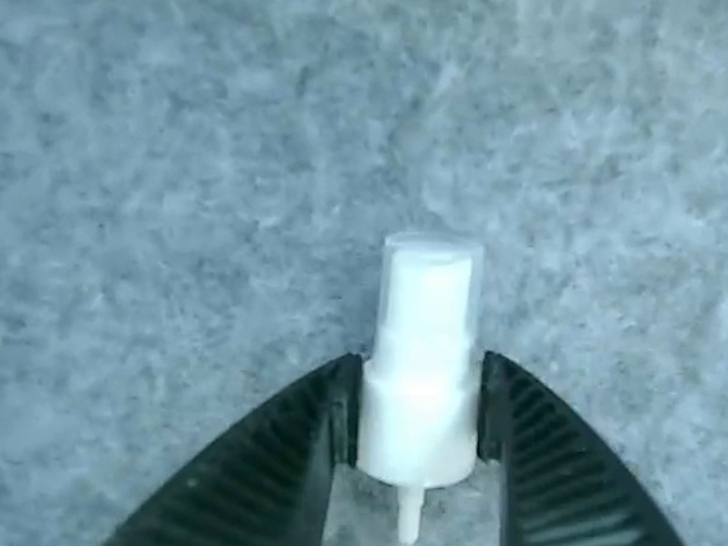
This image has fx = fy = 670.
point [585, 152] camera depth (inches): 4.6
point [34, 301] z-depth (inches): 5.4
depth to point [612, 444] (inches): 5.1
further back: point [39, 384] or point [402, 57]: point [39, 384]
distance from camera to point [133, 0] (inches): 4.7
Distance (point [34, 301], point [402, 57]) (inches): 3.3
